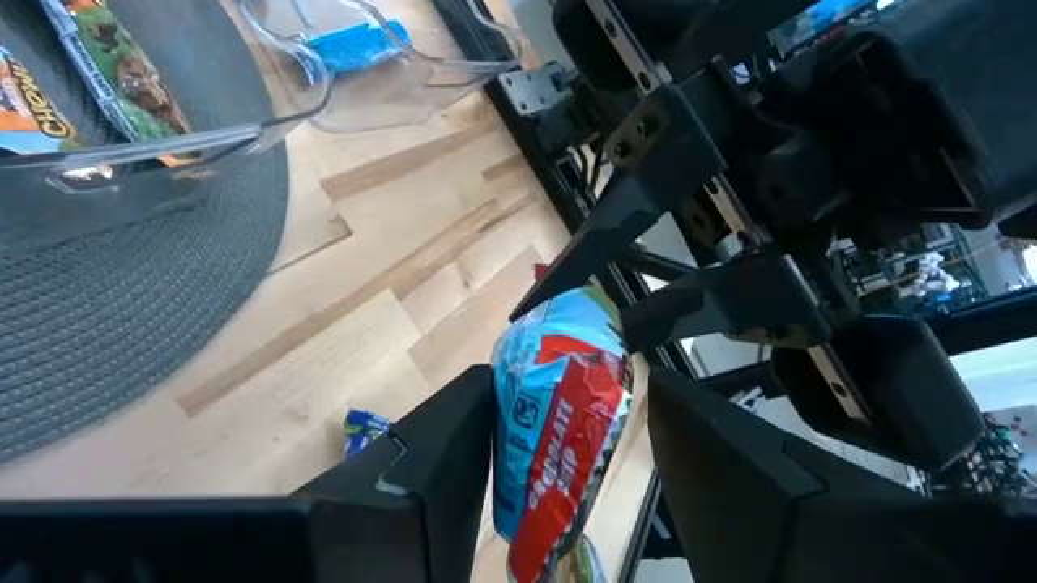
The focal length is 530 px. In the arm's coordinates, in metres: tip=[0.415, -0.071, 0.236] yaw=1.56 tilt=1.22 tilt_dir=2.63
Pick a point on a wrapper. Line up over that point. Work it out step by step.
Wrapper: pixel (559, 355)
Where the gripper would land: (128, 529)
Offset right in the picture ≈ -0.019 m (measured in the arm's xy plane; from this camera angle, the point appears right of the landing spot)
Offset up in the picture ≈ -0.003 m
Picture right, in the arm's axes = (cos(yaw), sin(yaw)) = (cos(1.56), sin(1.56)) = (0.011, 1.000)
Picture up, in the arm's axes = (-sin(yaw), cos(yaw)) = (-1.000, 0.011)
Move = offset right × picture right + offset up × picture up = -0.019 × (0.011, 1.000) + (-0.003) × (-1.000, 0.011) = (0.003, -0.019) m
Goal = tip + move = (0.415, -0.071) + (0.003, -0.019) = (0.418, -0.090) m
Distance to move = √(0.003² + (-0.019)²) = 0.019 m
Lined up before the move (within 0.02 m)? 0.019 < 0.02, so yes
